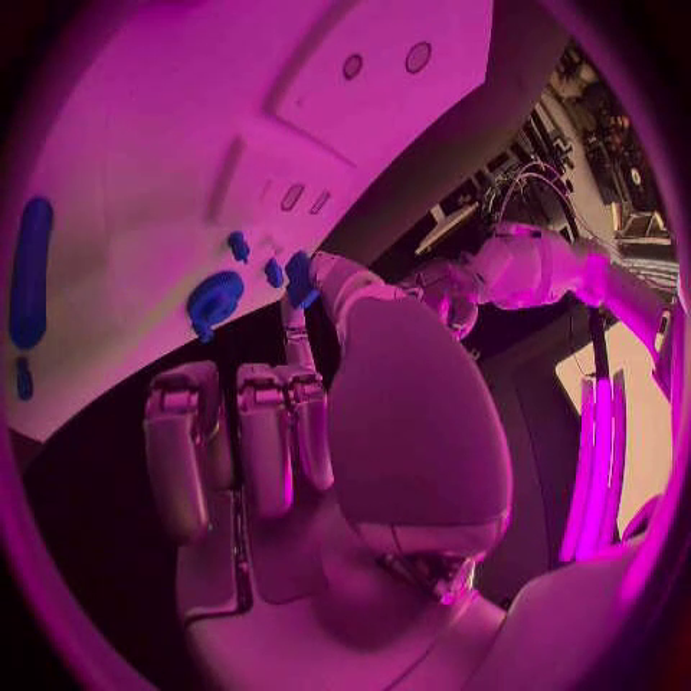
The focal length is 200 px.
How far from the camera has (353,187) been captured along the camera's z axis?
181 mm

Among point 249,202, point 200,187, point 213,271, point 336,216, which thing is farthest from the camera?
point 336,216

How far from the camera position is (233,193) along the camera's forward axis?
3.67 inches

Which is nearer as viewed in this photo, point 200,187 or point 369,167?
point 200,187

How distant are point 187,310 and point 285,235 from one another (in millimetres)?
117

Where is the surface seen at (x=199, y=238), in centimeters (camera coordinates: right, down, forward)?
(-9.6, -5.8, 10.4)

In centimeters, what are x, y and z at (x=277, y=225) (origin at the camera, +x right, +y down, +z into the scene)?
(-5.6, -8.5, 15.6)

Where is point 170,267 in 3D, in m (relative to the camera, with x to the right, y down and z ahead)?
(-0.118, -0.043, 0.100)

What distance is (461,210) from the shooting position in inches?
43.38

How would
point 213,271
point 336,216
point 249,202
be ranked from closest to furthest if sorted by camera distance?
point 249,202 < point 213,271 < point 336,216

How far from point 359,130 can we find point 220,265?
0.470ft

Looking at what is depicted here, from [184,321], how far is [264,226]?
117mm

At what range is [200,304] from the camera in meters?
0.148

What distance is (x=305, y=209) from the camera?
16.3cm

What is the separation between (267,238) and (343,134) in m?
0.099

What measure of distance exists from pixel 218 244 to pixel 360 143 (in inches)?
5.08

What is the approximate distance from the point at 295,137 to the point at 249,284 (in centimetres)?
15.6

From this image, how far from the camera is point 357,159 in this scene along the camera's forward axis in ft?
0.460

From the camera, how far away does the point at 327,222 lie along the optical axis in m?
0.216

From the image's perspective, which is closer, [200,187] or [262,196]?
[200,187]

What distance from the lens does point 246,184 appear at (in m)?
0.095

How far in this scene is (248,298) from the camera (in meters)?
0.243
